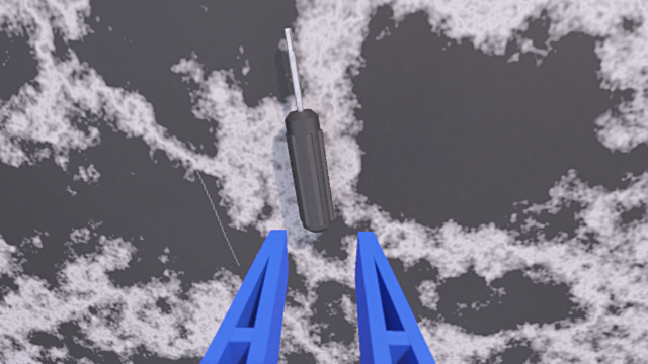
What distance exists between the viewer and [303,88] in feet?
0.63

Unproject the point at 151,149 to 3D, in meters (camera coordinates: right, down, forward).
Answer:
(-0.095, -0.018, 0.213)

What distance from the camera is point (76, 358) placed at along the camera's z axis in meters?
0.28

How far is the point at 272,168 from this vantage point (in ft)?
0.69

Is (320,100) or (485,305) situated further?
(485,305)

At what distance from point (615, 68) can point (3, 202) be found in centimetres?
33.8

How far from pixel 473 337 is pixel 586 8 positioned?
182 mm

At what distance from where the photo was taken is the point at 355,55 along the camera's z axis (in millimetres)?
184

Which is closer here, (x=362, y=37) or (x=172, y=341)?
(x=362, y=37)

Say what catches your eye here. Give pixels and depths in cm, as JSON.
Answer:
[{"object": "screwdriver", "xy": [308, 158], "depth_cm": 18.6}]

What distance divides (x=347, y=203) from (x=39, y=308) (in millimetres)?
226

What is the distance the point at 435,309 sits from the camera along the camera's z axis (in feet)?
0.75

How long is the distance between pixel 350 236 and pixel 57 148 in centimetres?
17.3

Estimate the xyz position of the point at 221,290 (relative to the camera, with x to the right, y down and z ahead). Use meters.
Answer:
(-0.064, 0.068, 0.242)

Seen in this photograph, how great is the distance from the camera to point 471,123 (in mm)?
189

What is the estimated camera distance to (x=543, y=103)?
0.599 feet

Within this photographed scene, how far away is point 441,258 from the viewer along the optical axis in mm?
217

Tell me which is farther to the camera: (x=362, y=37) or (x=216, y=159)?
(x=216, y=159)
